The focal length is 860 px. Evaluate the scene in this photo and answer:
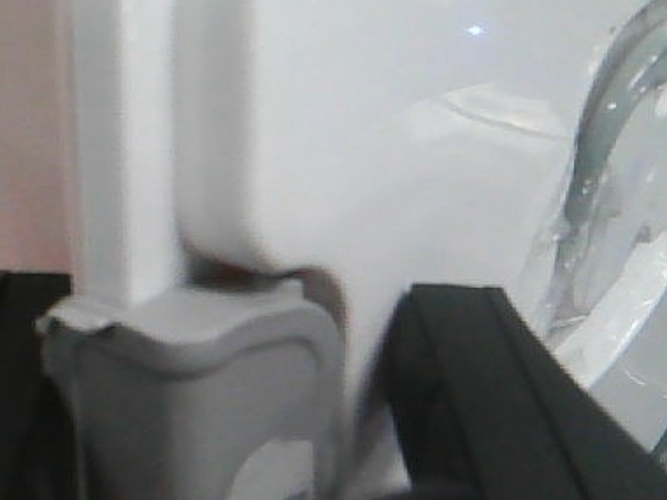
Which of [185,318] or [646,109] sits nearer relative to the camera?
[185,318]

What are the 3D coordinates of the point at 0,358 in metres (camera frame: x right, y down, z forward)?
(-0.035, 0.011, 0.089)

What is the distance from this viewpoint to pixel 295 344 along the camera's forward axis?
0.096 meters

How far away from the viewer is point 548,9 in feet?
0.438

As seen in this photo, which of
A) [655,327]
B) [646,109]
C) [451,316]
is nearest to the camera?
[451,316]

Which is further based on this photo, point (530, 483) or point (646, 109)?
point (646, 109)

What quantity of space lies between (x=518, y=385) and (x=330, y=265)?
0.024 meters

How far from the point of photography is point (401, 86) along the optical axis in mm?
109

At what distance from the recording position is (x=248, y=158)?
0.089 metres

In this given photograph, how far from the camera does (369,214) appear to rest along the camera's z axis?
110 millimetres

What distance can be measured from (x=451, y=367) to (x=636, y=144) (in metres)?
0.115

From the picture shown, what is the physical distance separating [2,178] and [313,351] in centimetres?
4.2

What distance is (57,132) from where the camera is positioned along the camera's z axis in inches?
3.50

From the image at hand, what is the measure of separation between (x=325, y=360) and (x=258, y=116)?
0.101 feet

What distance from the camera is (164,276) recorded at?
0.092 meters

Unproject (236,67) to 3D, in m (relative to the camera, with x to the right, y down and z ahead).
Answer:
(-0.010, -0.018, 0.085)

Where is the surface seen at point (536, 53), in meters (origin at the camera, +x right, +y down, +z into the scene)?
(0.031, -0.031, 0.136)

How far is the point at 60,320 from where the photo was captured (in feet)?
0.291

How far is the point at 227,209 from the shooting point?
0.297 ft

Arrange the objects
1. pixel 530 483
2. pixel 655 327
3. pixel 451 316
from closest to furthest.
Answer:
pixel 530 483, pixel 451 316, pixel 655 327

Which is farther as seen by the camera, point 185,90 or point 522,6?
point 522,6

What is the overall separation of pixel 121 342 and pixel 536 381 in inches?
1.69

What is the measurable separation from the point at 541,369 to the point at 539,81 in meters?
0.060
